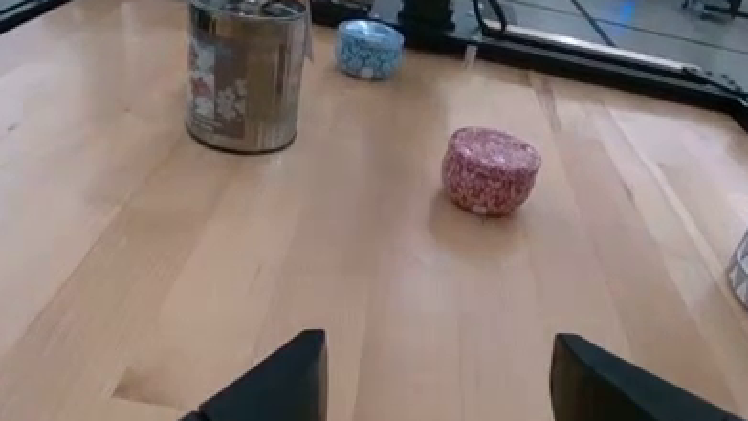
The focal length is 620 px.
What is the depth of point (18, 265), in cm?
29.1
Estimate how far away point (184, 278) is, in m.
0.306
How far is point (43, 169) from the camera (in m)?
0.361
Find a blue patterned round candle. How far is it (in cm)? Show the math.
Pixel: (372, 41)
Endpoints: (338, 45), (402, 55)
Apparent size = √((402 − 338)² + (55 − 45)²) = 65 px
Real size ≈ 5.9 cm
Depth = focal length × real size ÷ apparent size = 620 × 5.9 ÷ 65 = 56.3 cm
